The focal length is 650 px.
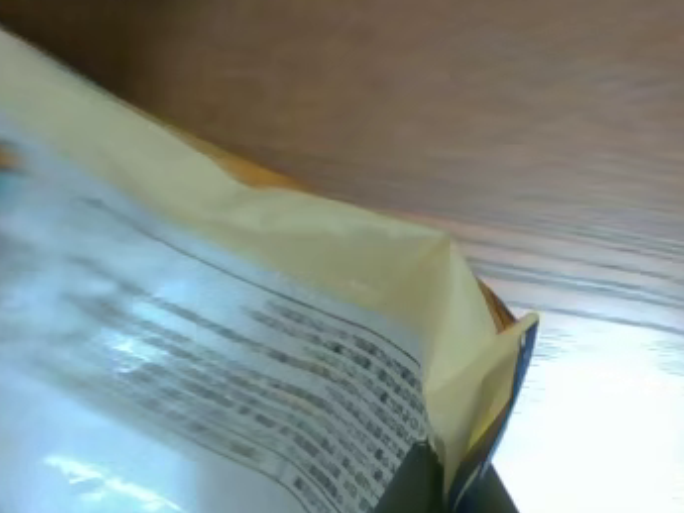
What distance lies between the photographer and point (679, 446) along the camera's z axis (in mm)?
248

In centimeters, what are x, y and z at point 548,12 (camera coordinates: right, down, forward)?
(6.3, -7.5, 18.9)

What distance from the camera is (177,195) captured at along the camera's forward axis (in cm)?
19.7

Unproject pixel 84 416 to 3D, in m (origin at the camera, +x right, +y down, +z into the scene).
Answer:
(-0.084, 0.054, 0.231)

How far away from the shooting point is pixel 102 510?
24.3 centimetres

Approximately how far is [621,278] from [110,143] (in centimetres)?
17.2

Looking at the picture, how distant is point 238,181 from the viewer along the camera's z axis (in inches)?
7.91

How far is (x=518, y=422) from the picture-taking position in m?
0.241

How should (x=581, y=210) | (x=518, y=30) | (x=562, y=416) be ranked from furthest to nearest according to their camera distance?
(x=562, y=416) → (x=581, y=210) → (x=518, y=30)

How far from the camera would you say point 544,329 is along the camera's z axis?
0.744ft

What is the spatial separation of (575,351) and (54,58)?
19.3cm

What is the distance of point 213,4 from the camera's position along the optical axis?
188 mm

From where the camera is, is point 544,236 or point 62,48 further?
point 544,236

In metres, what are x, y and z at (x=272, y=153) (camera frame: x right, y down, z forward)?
(-0.020, -0.032, 0.203)

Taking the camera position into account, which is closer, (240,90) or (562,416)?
(240,90)

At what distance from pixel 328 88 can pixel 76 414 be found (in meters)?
0.138

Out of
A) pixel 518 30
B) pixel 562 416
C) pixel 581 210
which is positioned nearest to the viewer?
pixel 518 30

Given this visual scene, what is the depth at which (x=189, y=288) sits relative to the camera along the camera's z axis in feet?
0.687

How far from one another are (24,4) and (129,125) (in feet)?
0.134

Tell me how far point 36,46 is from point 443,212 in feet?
0.415

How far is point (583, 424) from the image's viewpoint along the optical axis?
242mm

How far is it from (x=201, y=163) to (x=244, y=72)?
3.0cm

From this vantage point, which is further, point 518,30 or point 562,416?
point 562,416
